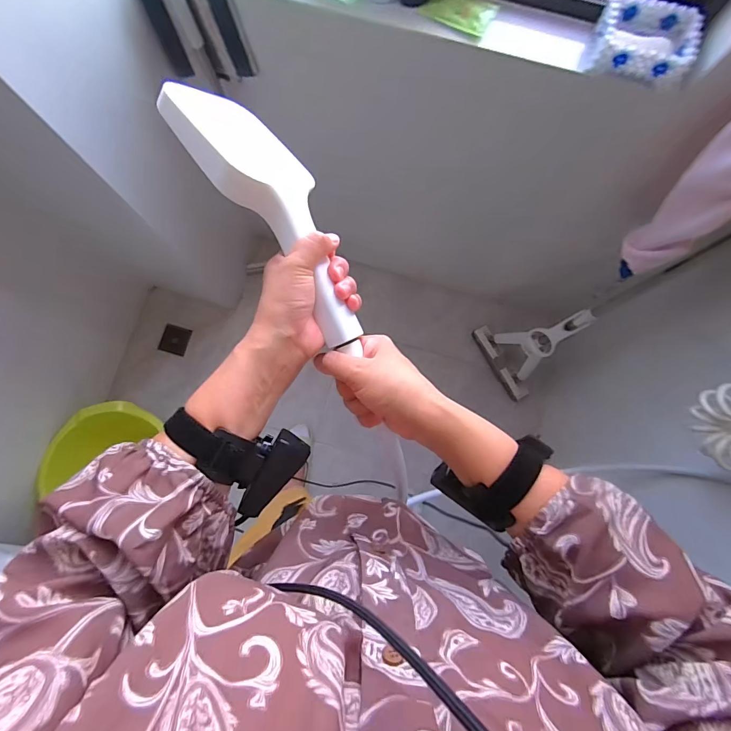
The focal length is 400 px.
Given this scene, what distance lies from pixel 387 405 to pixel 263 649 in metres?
0.165

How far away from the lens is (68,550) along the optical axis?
24.3cm

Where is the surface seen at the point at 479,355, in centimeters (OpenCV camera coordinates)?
(38.1, -3.4, 134.7)

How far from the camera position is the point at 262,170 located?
0.318m

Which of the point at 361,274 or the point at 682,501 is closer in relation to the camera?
the point at 682,501

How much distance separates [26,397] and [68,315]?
9.70 inches

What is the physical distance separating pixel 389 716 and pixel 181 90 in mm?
429

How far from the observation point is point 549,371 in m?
1.293

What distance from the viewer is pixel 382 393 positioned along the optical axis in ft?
0.986

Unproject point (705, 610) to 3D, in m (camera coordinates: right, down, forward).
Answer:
(0.194, 0.140, 0.235)

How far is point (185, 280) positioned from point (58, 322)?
419mm

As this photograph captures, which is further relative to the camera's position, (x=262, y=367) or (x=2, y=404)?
(x=2, y=404)

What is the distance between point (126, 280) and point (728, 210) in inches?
56.28

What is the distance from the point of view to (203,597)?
220 millimetres

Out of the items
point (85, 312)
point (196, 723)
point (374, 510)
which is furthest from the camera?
point (85, 312)

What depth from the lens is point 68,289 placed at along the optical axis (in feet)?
3.558

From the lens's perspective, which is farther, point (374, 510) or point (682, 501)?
point (682, 501)

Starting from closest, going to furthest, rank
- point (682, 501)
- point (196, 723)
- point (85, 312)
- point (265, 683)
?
point (196, 723) → point (265, 683) → point (682, 501) → point (85, 312)

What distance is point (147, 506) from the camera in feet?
0.824

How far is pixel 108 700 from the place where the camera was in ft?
0.529

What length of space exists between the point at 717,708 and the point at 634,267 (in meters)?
0.756

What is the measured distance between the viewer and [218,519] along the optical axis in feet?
0.950

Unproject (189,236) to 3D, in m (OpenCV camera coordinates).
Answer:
(-0.597, -0.437, 1.322)
